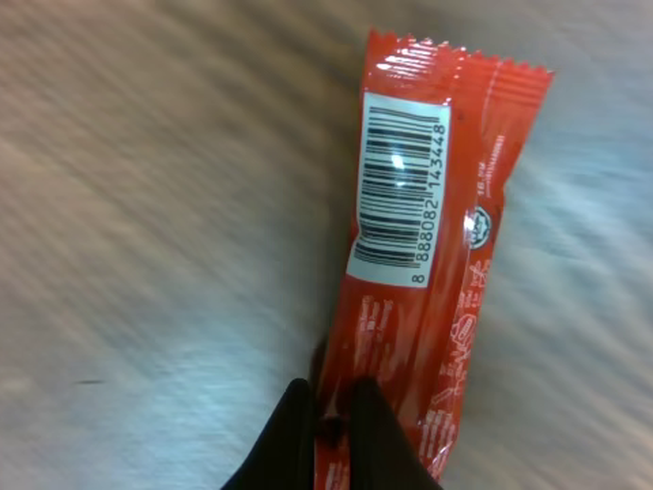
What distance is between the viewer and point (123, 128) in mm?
97

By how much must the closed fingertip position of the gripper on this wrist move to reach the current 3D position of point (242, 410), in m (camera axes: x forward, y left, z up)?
(0.009, 0.020, -0.005)

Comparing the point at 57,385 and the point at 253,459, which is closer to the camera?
the point at 253,459

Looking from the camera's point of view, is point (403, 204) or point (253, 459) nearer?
point (253, 459)

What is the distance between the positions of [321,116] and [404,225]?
2.9cm

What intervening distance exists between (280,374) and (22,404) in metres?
0.068

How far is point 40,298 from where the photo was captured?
0.106 m

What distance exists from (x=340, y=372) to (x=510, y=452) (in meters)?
0.044

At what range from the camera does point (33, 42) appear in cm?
9.7

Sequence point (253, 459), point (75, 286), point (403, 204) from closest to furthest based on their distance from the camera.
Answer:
point (253, 459) → point (403, 204) → point (75, 286)

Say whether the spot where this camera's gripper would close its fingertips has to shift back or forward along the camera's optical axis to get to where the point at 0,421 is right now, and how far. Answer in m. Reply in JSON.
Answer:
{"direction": "forward", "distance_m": 0.018}

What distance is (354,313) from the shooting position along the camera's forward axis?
0.089 meters

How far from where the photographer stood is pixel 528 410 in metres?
0.096

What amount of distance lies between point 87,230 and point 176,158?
0.028 m

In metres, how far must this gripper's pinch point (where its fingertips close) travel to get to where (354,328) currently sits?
0.019

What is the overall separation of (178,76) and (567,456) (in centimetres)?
11.9

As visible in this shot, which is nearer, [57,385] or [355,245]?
[355,245]

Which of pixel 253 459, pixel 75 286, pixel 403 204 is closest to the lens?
pixel 253 459

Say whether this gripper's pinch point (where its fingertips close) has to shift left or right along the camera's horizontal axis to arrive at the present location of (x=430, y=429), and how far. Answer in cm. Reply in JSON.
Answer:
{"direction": "right", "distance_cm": 2.2}

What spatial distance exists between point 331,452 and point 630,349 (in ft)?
0.218

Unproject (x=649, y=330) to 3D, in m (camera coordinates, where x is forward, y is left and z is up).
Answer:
(0.090, -0.067, -0.018)

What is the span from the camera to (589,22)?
0.083 metres

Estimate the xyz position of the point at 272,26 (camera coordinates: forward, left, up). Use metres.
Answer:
(0.090, 0.011, 0.045)

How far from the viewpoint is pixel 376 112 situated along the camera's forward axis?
8.1 cm

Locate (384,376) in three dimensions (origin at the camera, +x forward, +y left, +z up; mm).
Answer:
(90, -12, -27)

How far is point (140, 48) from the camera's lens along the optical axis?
0.094 metres

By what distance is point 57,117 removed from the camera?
0.324ft
